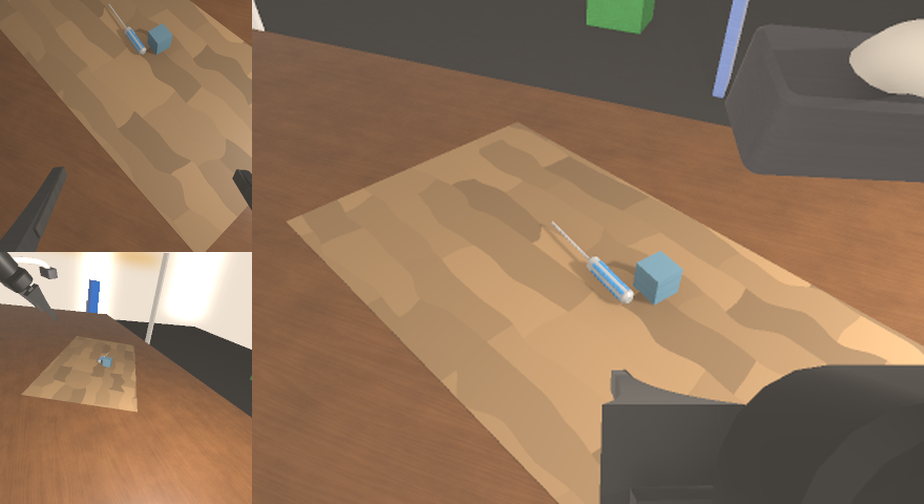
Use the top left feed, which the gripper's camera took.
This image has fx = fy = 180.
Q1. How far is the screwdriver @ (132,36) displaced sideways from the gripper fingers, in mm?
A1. Just about 11 millimeters to the left.

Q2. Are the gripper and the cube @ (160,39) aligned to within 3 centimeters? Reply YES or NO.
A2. NO

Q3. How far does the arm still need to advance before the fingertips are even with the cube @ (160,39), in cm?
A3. Roughly 27 centimeters.

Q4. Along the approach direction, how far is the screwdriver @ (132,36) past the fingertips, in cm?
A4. About 30 centimeters.

